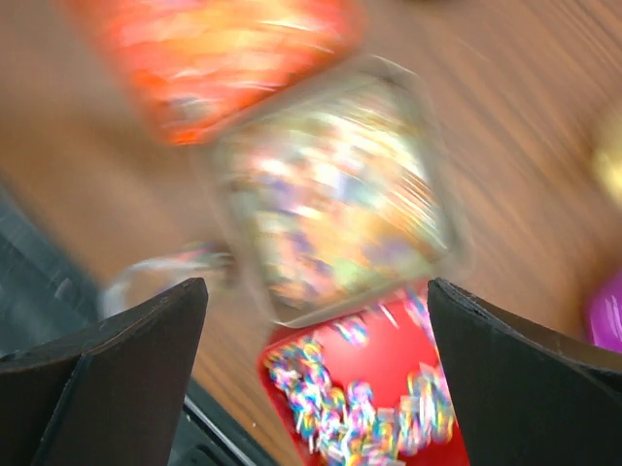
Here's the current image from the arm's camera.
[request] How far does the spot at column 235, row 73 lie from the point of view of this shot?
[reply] 14.2 in
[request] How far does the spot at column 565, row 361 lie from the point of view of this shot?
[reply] 2.7 in
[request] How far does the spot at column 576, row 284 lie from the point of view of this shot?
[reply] 14.8 in
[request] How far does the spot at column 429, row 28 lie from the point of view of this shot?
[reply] 13.8 in
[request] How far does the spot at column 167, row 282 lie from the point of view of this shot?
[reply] 13.0 in
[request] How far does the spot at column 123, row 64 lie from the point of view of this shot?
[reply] 14.5 in
